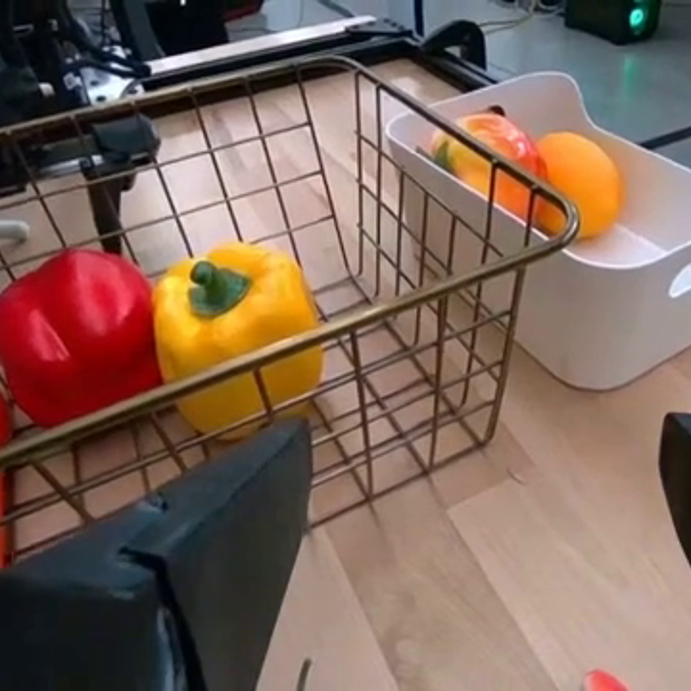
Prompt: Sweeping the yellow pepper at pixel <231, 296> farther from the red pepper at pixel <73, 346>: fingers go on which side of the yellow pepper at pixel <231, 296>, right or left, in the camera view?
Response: left

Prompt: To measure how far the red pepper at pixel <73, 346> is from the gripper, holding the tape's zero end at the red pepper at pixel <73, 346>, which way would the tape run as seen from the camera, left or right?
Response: right

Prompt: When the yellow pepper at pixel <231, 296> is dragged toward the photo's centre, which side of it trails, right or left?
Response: left

